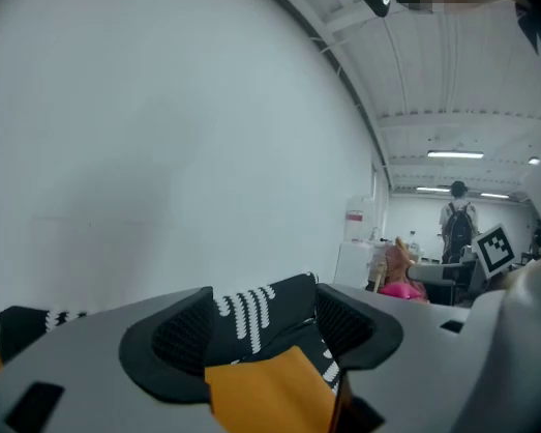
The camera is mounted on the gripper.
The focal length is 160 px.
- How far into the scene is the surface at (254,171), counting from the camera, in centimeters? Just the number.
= 62.5
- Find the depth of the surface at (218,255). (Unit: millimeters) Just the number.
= 536
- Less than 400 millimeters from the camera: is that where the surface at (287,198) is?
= no
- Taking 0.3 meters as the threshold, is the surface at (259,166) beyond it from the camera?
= yes
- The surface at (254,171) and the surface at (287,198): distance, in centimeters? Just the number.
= 23.6
